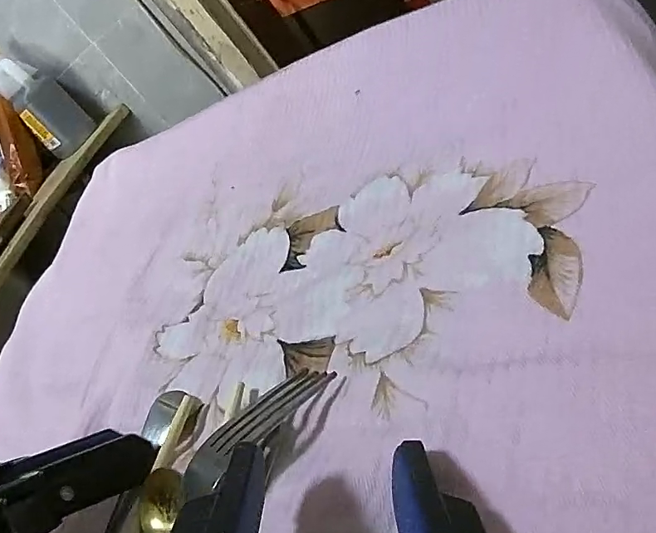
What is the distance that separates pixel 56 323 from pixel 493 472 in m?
0.317

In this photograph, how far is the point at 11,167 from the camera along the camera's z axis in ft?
2.536

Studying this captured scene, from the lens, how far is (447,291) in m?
0.151

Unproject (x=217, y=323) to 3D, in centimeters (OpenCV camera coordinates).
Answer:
(-4.7, 2.4, 21.2)

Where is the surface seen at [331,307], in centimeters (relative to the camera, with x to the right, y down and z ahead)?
(0.1, 1.4, 17.8)

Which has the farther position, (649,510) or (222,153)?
(222,153)

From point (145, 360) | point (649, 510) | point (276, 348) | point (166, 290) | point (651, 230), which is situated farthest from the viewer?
point (166, 290)

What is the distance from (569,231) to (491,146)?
0.190 ft

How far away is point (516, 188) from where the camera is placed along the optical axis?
0.535ft

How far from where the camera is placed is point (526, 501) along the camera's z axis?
3.78 inches

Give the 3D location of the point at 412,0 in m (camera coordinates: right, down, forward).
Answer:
(0.241, -0.774, 1.320)

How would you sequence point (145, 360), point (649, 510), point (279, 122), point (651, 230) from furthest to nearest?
point (279, 122)
point (145, 360)
point (651, 230)
point (649, 510)

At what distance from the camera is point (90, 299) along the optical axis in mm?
314

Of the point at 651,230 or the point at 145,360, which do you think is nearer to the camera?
the point at 651,230

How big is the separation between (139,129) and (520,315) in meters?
0.842

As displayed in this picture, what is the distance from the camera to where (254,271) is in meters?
0.222

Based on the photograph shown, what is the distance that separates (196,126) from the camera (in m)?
0.393

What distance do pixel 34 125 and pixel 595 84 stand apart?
2.789ft

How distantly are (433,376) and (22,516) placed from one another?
0.125m

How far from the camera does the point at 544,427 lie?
106mm

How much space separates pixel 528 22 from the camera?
0.743 ft

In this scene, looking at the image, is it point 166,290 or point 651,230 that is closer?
point 651,230

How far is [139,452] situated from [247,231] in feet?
0.402
